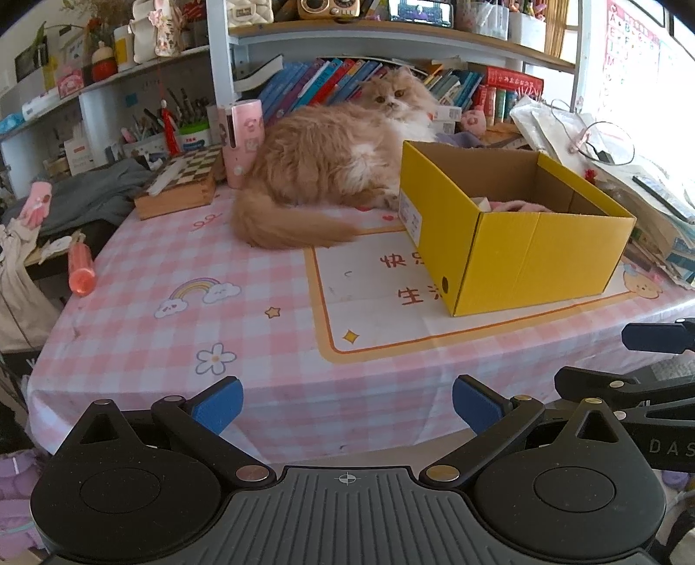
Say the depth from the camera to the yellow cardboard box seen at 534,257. 27.3 cm
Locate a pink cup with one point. 243,139
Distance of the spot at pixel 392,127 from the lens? 51.6 cm
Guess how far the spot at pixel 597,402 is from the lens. 7.5 cm
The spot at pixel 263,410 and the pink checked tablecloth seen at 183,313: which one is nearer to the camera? the spot at pixel 263,410
